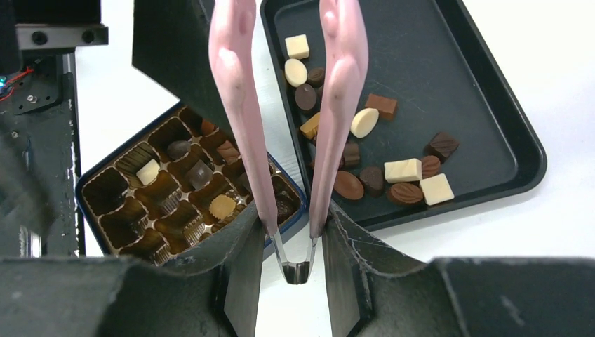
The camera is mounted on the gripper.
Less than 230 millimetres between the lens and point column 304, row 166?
no
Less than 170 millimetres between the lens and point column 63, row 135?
no
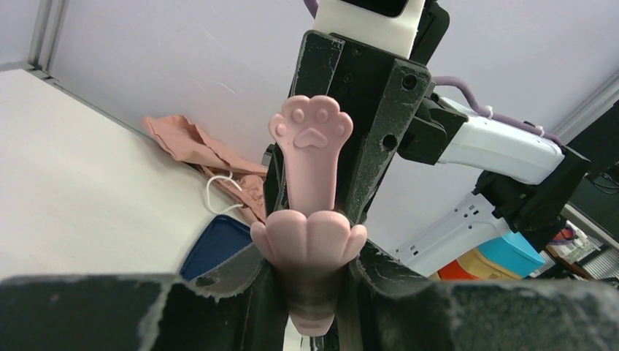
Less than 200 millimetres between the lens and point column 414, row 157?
no
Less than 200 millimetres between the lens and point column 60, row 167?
no
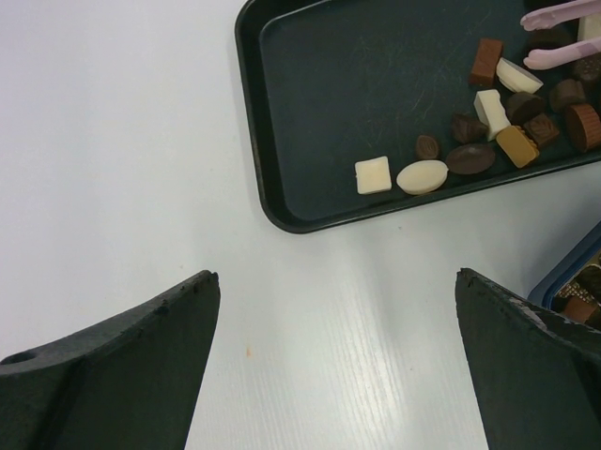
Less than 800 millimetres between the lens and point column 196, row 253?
yes
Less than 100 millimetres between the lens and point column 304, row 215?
no
